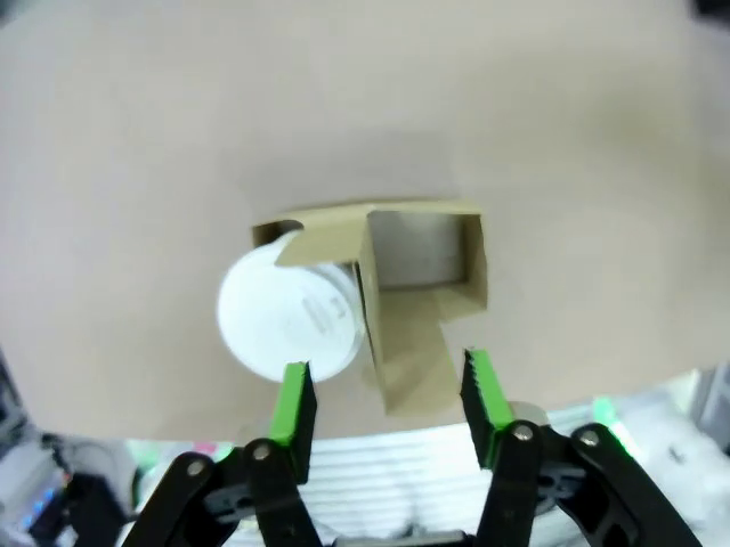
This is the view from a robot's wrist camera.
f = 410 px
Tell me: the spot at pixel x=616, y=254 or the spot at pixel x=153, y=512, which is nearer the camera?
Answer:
spot at pixel x=153, y=512
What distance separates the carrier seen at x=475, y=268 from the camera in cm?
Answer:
38.4
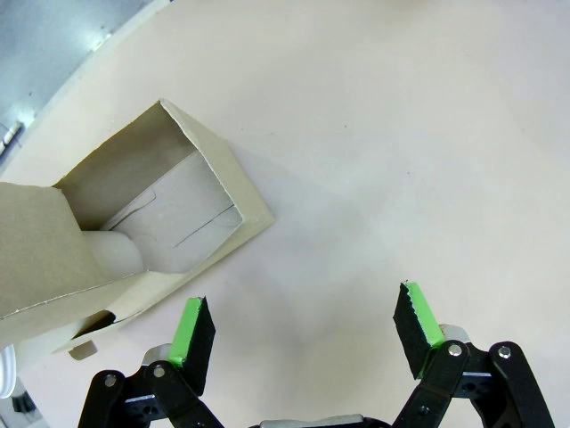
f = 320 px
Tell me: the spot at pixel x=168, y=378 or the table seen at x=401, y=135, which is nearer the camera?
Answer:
spot at pixel x=168, y=378
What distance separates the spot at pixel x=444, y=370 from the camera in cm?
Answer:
7.7
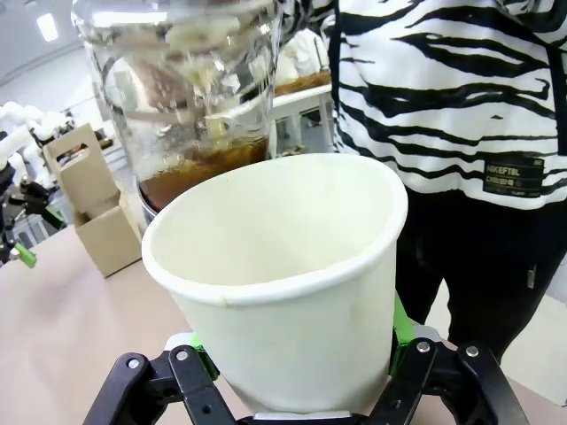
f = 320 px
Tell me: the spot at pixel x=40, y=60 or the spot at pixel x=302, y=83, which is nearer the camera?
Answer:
spot at pixel x=302, y=83
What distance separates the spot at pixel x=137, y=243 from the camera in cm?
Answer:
46.3
